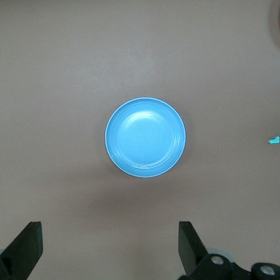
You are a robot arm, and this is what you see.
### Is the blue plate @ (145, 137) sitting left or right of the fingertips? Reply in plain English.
Relative to the gripper, the blue plate @ (145, 137) is on the right.

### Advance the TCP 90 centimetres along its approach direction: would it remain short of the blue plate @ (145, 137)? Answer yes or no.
No.

